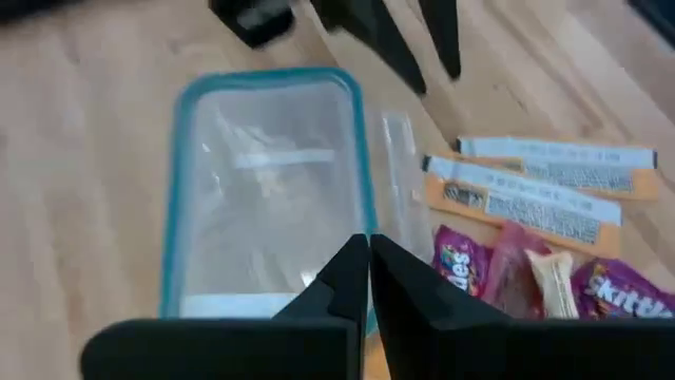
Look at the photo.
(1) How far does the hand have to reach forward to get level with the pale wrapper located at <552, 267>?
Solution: 103 mm
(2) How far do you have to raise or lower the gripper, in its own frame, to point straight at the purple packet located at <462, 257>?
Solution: 67 mm down
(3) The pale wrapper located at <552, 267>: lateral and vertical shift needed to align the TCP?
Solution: 133 mm right / 70 mm down
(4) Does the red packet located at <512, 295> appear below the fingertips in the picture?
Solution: yes
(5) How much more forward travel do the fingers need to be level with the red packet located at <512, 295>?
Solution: 97 mm
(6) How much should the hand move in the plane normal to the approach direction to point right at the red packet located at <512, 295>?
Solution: 106 mm right / 88 mm down
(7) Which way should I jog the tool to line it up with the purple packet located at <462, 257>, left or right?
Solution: right
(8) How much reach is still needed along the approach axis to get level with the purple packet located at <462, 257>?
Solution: 112 mm
